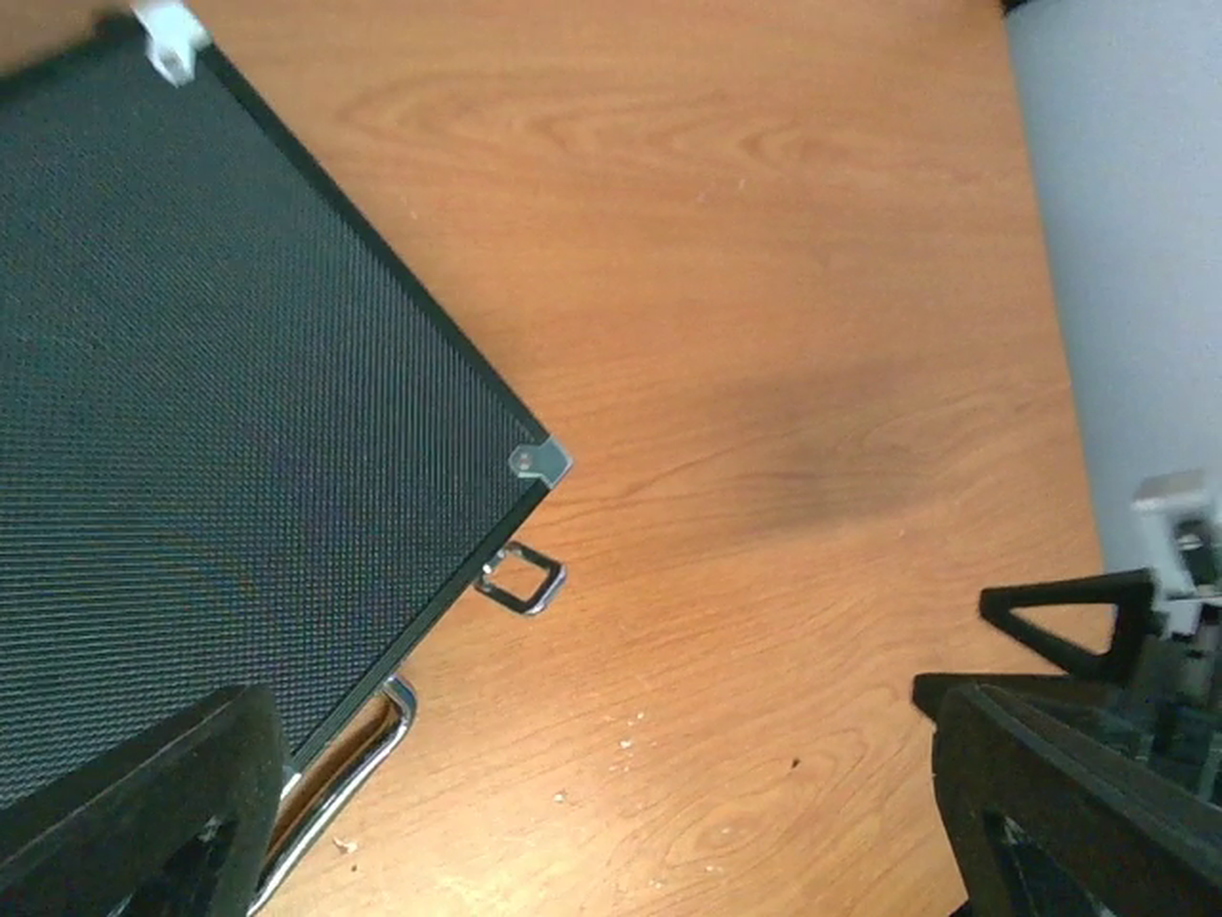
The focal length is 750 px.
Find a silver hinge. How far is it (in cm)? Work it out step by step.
Position in the image: (180, 37)
Edge pixels: (147, 49), (205, 30)
Size in pixels = √((205 - 147)² + (49 - 30)²) = 61 px
Physical size ≈ 1.9 cm
Distance from the camera = focal length × physical size / size in pixels = 750 × 1.9 / 61 = 23.4 cm
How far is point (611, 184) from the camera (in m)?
0.398
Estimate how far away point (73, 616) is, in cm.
20.1
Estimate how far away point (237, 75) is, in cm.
24.1
